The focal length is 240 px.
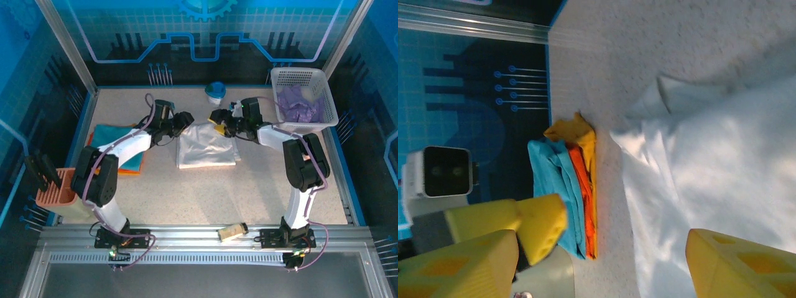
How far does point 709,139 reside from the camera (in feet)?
0.47

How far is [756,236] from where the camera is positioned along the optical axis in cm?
13.4

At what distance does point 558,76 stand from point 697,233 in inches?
21.79

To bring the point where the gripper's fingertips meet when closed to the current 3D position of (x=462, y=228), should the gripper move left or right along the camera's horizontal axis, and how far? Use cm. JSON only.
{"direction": "left", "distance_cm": 7.6}

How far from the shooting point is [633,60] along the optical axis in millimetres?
292

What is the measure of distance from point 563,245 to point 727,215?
35.1cm

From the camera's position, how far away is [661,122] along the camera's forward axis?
19.1 centimetres

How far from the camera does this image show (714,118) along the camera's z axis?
0.458 ft

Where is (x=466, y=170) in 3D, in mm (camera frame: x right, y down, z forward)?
(-120, 17, 220)

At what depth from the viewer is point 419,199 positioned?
19.2cm

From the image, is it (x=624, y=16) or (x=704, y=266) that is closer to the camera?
(x=704, y=266)

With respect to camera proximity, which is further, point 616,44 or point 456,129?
point 456,129

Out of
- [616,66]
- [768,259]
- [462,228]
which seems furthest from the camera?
[616,66]

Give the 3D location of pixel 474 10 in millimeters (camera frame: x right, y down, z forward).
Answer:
(-301, -344, 588)

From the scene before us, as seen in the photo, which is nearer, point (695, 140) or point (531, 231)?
point (695, 140)

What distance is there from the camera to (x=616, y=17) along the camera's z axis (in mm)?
322

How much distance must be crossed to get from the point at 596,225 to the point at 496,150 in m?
0.39

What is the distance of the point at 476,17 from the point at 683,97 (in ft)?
2.04

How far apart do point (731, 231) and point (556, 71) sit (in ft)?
1.76

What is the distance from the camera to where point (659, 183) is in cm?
22.6

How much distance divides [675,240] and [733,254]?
15.5 centimetres

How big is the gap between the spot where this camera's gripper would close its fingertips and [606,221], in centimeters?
30.1

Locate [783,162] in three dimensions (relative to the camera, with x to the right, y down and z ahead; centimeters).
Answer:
(8.8, 0.5, 11.5)

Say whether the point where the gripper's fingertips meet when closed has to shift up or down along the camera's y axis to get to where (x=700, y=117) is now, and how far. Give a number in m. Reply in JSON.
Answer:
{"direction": "up", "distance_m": 0.056}

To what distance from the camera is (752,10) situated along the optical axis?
0.528 feet

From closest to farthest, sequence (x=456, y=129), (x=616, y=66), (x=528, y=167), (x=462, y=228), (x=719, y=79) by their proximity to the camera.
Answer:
(x=462, y=228) → (x=719, y=79) → (x=616, y=66) → (x=456, y=129) → (x=528, y=167)

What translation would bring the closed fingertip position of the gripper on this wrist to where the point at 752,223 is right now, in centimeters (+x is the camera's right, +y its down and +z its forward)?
(8.5, 0.6, 4.1)
